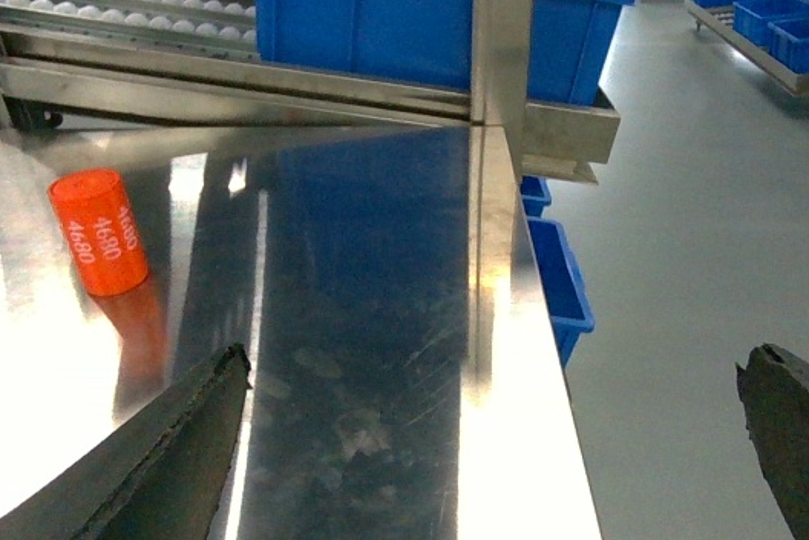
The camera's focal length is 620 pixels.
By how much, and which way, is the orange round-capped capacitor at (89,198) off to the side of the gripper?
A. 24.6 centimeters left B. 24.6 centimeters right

A. 24.6 centimeters left

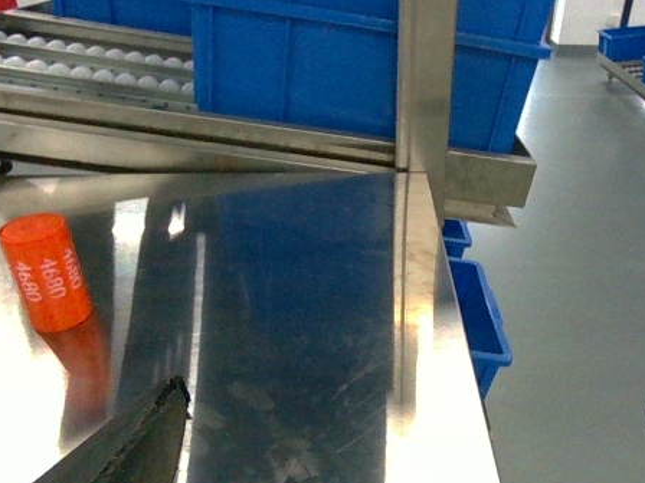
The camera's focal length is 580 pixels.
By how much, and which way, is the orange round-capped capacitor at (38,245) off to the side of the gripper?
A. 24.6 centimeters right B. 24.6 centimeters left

B. 24.6 centimeters left

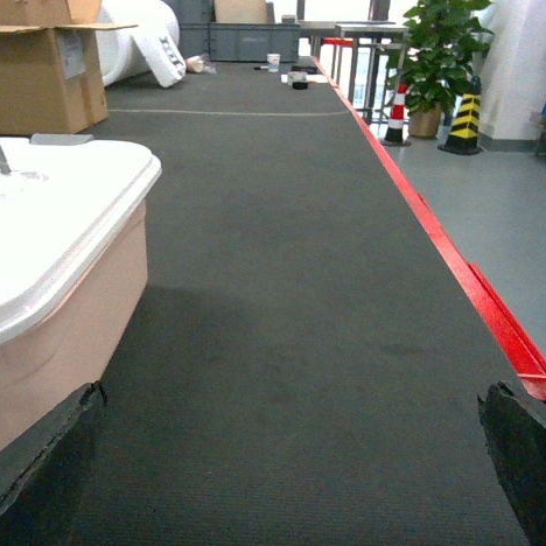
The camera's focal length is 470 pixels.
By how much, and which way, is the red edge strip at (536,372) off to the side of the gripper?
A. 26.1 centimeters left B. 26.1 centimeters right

B. 26.1 centimeters right

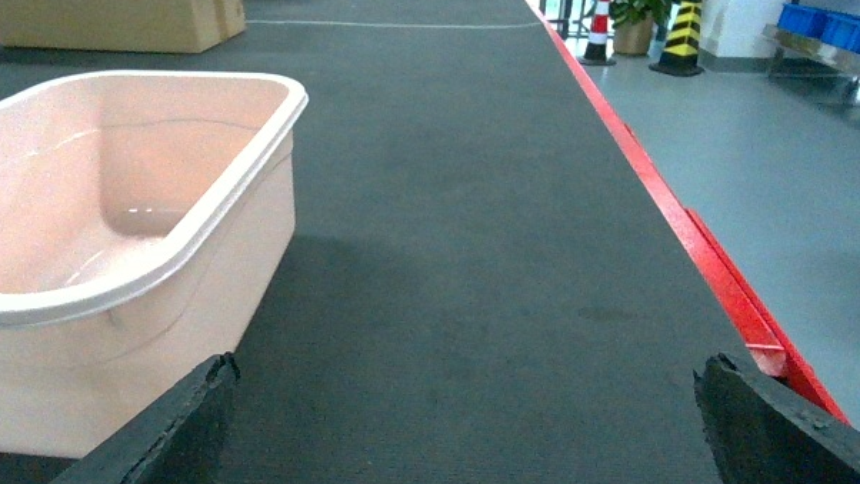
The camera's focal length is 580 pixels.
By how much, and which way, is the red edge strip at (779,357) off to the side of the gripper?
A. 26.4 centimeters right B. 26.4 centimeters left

A. 26.4 centimeters right

